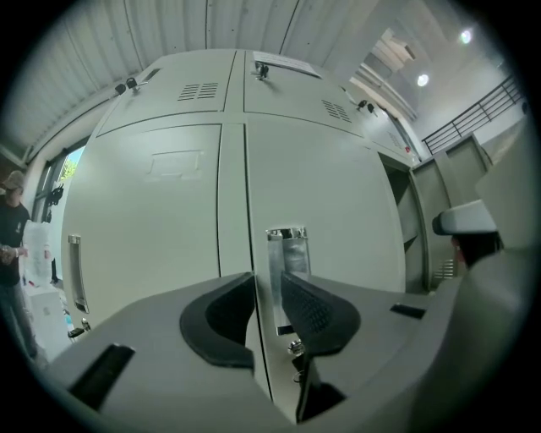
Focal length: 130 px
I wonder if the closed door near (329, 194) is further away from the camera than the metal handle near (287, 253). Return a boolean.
True

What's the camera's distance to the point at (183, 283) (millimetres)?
97 millimetres

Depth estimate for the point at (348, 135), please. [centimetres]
20.9 centimetres

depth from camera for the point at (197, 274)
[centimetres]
10.3 centimetres

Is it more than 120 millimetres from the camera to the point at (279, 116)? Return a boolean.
True

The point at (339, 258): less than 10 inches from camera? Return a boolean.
True

